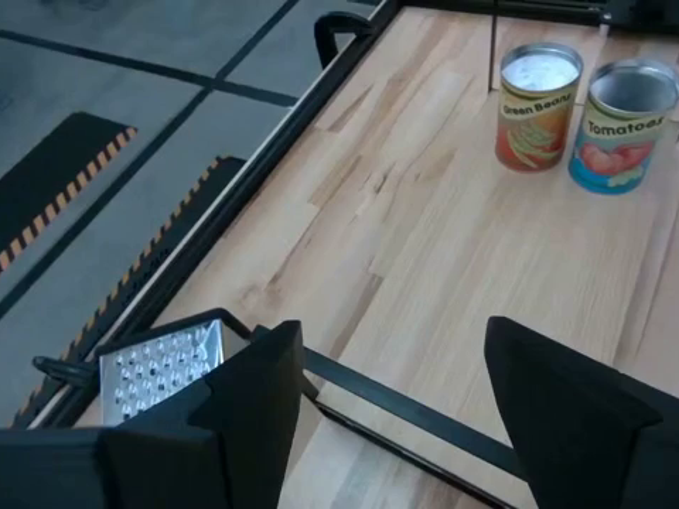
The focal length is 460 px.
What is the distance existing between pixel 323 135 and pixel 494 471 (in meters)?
0.46

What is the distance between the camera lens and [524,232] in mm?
422

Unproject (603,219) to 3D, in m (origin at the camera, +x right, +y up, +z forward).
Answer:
(0.241, 0.032, 0.411)

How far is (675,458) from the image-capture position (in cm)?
5.1

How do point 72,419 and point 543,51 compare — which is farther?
point 72,419

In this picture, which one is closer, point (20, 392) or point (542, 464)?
point (542, 464)

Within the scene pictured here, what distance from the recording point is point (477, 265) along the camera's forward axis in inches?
16.32

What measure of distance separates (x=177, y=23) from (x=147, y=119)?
0.90m

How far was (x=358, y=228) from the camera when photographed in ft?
1.71

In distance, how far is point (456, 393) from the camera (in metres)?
0.35

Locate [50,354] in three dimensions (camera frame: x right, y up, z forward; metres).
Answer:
(-1.012, -0.350, 1.613)

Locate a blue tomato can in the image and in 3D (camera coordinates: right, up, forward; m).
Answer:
(630, 105), at (0.229, 0.118, 0.353)

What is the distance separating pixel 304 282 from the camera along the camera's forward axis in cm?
49.7

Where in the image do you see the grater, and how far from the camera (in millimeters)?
(163, 369), 396 millimeters

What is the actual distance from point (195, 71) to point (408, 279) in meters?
2.36

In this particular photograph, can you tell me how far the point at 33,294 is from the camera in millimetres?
1786

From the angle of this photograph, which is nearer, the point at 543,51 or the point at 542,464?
the point at 542,464

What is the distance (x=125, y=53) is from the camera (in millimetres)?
2690

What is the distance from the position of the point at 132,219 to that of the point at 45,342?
55.5 cm
